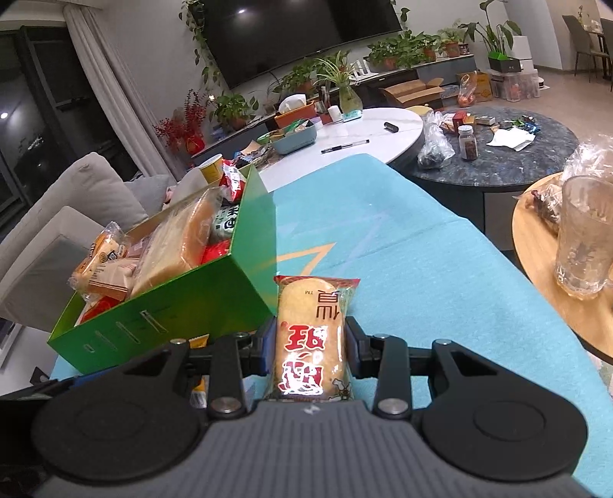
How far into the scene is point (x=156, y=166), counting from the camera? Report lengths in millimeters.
About 1966 millimeters.
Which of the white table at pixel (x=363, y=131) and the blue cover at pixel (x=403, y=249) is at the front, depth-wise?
Pretty sure it's the blue cover.
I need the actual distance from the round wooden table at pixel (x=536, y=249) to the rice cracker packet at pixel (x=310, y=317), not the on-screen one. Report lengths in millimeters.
About 308 millimeters.
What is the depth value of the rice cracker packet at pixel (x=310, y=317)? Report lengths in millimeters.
Roughly 132 millimeters.
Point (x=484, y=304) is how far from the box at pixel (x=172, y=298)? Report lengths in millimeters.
approx 206 millimeters
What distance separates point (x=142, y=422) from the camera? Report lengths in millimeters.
About 44 millimeters.
